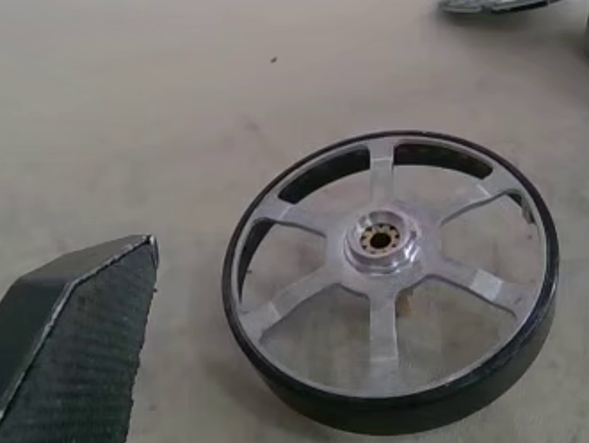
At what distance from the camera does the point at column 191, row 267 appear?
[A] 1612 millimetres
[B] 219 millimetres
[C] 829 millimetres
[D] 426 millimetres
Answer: [B] 219 millimetres
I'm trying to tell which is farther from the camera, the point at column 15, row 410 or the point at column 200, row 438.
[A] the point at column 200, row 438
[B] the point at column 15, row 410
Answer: [A] the point at column 200, row 438
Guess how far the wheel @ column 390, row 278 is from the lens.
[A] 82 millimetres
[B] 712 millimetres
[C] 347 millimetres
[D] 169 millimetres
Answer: [D] 169 millimetres
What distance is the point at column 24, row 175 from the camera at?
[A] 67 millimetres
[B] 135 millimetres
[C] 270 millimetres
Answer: [C] 270 millimetres
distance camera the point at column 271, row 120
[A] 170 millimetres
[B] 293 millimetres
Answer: [B] 293 millimetres
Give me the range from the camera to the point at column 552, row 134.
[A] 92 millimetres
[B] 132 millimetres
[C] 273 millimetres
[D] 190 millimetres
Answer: [C] 273 millimetres
